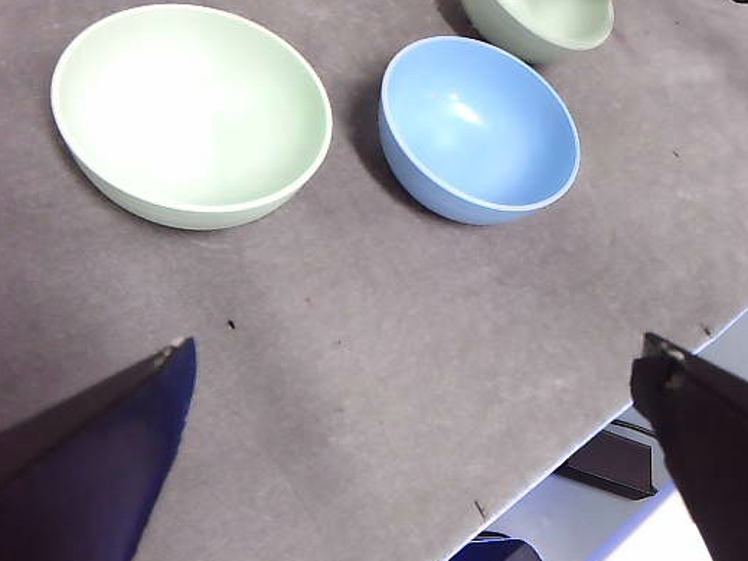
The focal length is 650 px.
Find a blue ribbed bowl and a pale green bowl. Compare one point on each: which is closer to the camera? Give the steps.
Blue ribbed bowl: at (480, 127), depth ≈ 47.8 cm
Pale green bowl: at (190, 108), depth ≈ 39.7 cm
Compare the depths: 39.7 < 47.8
Answer: pale green bowl
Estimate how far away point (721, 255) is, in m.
0.517
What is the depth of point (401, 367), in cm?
37.0
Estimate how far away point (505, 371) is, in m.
0.393
